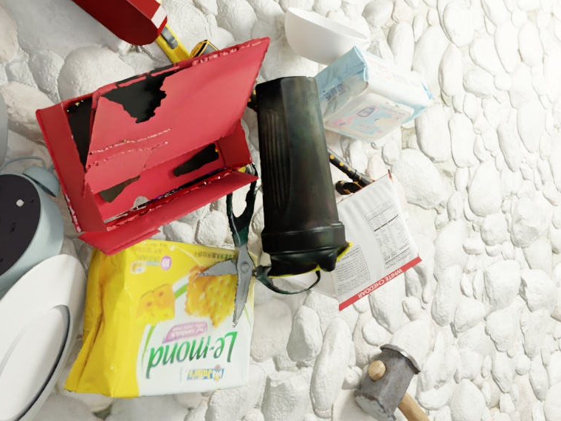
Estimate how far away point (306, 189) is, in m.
0.723
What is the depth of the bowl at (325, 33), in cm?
90.9
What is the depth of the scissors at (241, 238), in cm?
80.3
